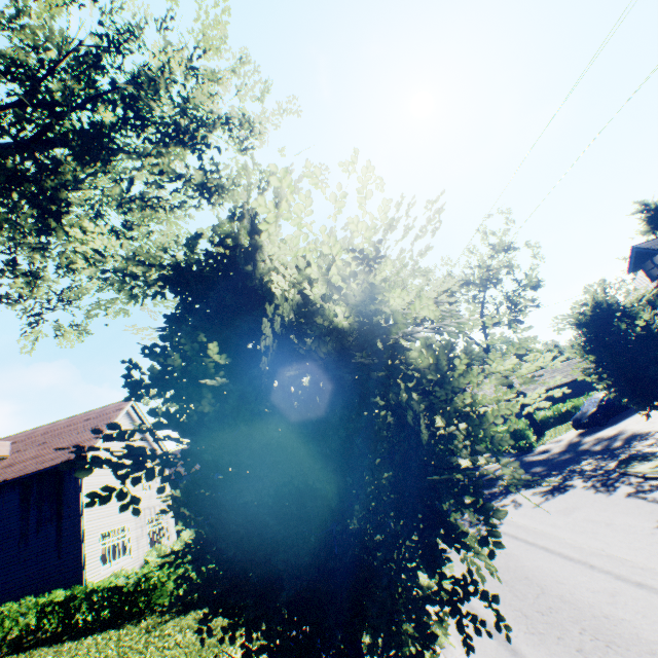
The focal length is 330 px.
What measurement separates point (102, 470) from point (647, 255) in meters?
42.1

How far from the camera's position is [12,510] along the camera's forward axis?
17.9 meters

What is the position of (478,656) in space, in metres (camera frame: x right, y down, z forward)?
(2.57, 5.63, 5.66)

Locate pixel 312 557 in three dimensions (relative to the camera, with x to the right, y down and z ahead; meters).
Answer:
(-0.15, 2.00, 2.88)

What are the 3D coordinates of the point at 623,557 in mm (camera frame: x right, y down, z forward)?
(6243, 4848, 6973)

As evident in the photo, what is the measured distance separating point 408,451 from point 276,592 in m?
1.51

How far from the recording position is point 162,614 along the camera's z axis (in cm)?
1223

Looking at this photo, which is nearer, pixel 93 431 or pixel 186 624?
pixel 93 431

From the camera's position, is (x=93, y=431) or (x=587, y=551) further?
(x=587, y=551)

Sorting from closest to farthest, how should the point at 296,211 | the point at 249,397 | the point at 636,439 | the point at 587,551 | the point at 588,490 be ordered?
the point at 296,211 → the point at 249,397 → the point at 587,551 → the point at 588,490 → the point at 636,439

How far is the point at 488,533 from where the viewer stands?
6.94 feet

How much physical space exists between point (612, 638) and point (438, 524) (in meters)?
5.71

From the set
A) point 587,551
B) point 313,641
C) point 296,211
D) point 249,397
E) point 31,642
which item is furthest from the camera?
point 31,642

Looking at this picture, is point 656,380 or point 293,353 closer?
point 293,353

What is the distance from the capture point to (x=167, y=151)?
7836mm

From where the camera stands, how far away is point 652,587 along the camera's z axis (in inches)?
228

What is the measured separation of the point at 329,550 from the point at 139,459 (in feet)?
5.56

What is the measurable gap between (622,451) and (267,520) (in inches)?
741

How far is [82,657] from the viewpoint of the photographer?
398 inches

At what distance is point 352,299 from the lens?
7.25ft

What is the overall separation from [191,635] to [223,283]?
12198 millimetres

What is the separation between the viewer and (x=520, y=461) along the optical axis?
20781 millimetres

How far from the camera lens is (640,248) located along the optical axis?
2586 centimetres
